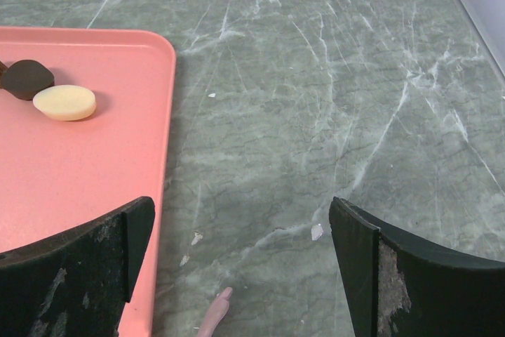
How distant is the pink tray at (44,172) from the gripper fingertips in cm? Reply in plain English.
14.7 centimeters in a straight line.
